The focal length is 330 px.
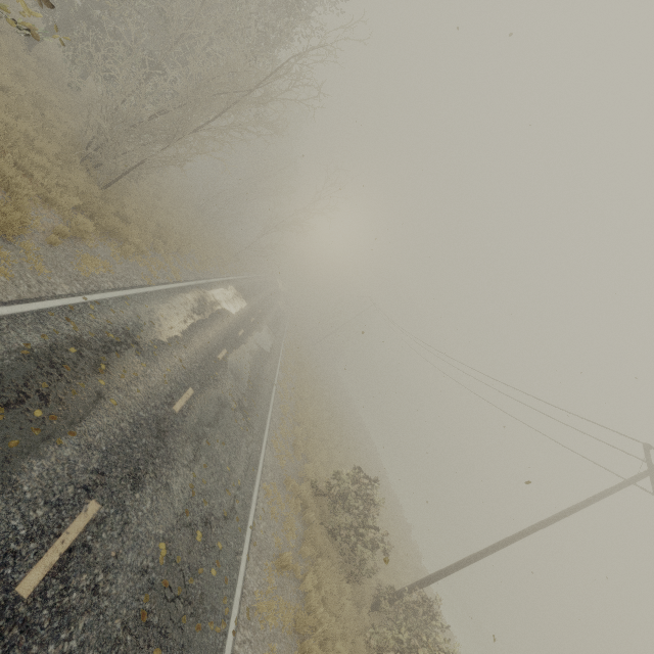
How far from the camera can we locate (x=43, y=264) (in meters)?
8.04

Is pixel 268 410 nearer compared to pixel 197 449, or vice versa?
pixel 197 449

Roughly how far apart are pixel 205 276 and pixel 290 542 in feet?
52.2

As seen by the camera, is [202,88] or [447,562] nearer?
[202,88]

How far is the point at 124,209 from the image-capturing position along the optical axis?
14.4 meters

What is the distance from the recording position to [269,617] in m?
7.44

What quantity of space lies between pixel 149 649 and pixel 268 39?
2075 cm

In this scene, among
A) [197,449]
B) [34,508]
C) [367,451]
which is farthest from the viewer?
[367,451]

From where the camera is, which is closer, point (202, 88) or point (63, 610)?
point (63, 610)

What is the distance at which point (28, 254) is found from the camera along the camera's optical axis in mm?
7684

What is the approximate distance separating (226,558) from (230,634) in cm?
131

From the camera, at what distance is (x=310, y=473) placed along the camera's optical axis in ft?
47.1

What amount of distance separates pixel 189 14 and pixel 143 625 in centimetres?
2458

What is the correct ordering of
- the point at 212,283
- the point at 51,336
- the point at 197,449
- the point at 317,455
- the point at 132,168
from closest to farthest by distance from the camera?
1. the point at 51,336
2. the point at 197,449
3. the point at 132,168
4. the point at 317,455
5. the point at 212,283

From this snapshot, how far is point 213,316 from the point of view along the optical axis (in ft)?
53.8

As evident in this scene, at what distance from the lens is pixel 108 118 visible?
535 inches

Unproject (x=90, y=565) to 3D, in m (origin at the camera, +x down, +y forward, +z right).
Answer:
(3.38, 4.64, -3.35)

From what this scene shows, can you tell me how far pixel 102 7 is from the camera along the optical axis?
51.9 feet

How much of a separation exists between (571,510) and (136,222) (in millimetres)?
21064

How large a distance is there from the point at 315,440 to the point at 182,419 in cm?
1140

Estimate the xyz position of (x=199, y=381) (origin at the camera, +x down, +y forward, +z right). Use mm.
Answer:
(1819, 10883, -4234)

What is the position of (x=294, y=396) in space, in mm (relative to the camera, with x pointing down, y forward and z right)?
(4763, 22250, -2190)

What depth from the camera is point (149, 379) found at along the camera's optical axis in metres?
8.53
